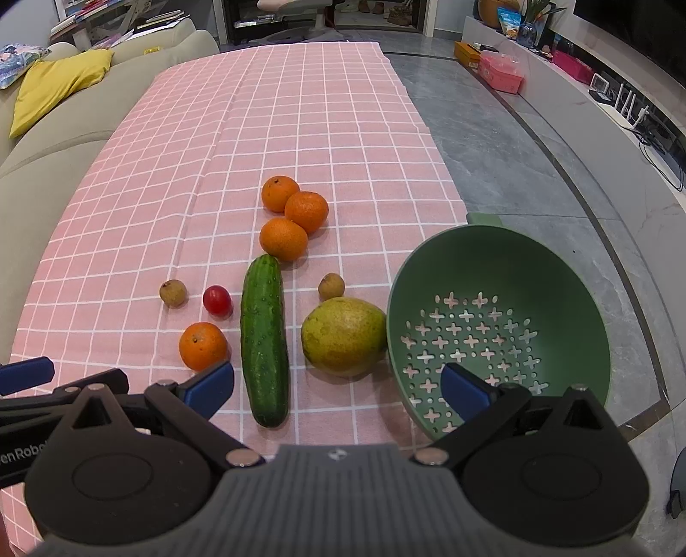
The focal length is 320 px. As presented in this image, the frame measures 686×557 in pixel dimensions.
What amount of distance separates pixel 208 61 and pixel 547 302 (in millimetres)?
963

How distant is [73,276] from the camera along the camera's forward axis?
0.315 metres

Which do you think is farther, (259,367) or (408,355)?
(408,355)

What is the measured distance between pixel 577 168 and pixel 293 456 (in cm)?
163.3

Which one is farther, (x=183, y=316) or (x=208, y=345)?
(x=183, y=316)

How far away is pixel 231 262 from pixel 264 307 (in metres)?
0.095

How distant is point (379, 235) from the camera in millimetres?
341

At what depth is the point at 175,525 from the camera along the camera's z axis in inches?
1.37

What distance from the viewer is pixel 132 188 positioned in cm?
39.6

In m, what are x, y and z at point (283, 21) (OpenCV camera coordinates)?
(-0.425, -2.047, 1.806)

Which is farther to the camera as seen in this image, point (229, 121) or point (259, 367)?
point (229, 121)

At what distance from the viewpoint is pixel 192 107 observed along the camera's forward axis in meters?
0.522

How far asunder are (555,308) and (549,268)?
38 mm

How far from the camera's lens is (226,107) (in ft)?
1.650

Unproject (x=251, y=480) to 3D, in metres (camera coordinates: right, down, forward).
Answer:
(-0.015, 0.034, 0.048)

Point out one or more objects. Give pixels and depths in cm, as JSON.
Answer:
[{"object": "big yellow-green fruit", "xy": [343, 338], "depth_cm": 22.0}, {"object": "checked cloth", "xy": [128, 239], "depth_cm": 34.3}, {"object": "cucumber", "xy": [263, 338], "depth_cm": 24.3}, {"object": "green colander", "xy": [497, 330], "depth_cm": 28.2}]

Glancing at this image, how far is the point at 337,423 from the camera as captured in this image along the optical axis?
242 millimetres

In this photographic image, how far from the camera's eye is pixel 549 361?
25.0 cm
